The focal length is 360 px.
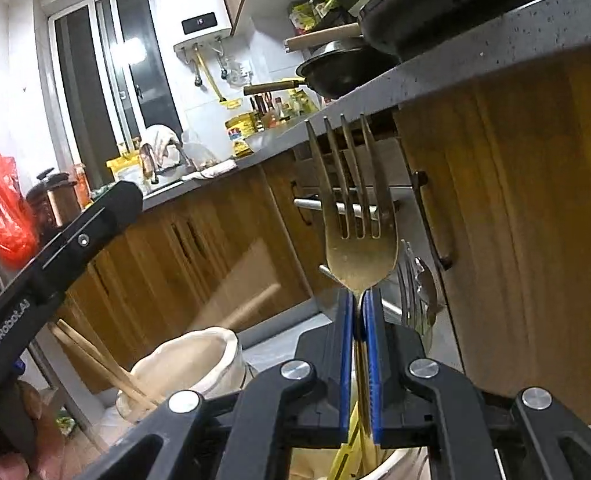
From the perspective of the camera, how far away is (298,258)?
156.7 centimetres

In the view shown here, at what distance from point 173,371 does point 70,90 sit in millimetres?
2301

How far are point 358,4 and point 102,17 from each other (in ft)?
5.68

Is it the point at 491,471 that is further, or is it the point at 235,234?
the point at 235,234

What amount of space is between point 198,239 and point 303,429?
4.768 ft

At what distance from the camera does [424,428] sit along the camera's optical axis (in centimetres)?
6.4

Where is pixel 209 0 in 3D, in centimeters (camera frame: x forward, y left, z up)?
(165.8, 54.8, 132.9)

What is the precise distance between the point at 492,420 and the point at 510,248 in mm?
355

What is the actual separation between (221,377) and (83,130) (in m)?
2.23

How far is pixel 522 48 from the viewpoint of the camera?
0.21m

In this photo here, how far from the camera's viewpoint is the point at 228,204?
1.48 m

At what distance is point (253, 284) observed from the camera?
1561mm

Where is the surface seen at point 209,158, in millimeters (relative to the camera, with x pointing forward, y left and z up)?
(1857, 475, 428)

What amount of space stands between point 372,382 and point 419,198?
0.45m

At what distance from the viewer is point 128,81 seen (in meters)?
1.89

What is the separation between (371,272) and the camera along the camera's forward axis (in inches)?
4.96

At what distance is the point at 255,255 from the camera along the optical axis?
60.75 inches

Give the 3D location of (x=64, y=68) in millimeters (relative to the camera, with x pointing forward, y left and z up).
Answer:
(1734, 1533, 1025)

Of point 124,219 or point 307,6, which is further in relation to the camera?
point 307,6

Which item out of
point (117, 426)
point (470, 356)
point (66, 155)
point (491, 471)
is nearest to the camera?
point (491, 471)

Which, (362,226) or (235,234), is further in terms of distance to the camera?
(235,234)

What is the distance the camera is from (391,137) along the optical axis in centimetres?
51.1

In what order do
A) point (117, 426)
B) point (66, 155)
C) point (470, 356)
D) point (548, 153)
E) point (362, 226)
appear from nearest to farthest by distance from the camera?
point (362, 226) < point (548, 153) < point (470, 356) < point (117, 426) < point (66, 155)
